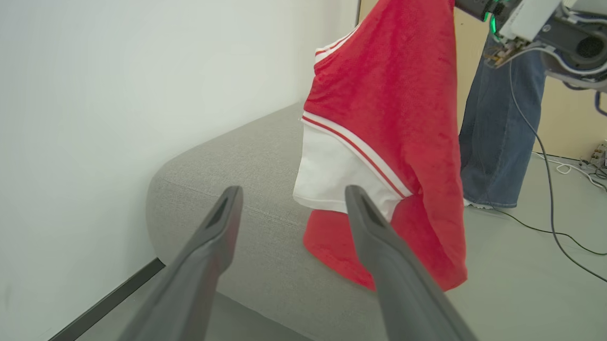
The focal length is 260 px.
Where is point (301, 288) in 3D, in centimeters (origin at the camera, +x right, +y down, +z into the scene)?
(-0.4, 18.8, 42.2)

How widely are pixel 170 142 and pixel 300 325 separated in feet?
1.638

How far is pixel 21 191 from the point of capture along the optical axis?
391 mm

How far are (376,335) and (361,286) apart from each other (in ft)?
0.342

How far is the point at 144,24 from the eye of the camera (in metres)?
0.496

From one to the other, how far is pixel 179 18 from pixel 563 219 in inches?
57.64

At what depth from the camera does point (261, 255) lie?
43.5cm

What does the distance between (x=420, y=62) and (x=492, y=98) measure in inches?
32.83

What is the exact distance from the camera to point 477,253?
81.9 cm

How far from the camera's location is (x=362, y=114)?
11.24 inches

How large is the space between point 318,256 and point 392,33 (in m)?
0.303

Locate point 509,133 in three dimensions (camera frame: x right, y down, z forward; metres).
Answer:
(0.686, -0.123, 0.854)

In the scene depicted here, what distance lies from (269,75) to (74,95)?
0.630 m

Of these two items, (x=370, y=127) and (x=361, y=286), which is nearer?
(x=370, y=127)

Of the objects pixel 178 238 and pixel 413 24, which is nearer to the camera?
pixel 413 24

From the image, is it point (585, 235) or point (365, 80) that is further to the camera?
point (585, 235)

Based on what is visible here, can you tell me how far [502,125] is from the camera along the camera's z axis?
865 mm

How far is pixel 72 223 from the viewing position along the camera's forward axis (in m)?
0.479

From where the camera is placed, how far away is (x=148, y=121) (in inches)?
22.32

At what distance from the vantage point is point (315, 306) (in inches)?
16.63

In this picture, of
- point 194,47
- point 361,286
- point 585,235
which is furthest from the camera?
point 585,235

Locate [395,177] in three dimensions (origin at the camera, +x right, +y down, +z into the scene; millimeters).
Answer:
(98, 8, 280)

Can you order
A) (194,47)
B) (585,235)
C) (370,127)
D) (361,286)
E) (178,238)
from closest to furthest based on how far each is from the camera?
(370,127)
(361,286)
(178,238)
(194,47)
(585,235)
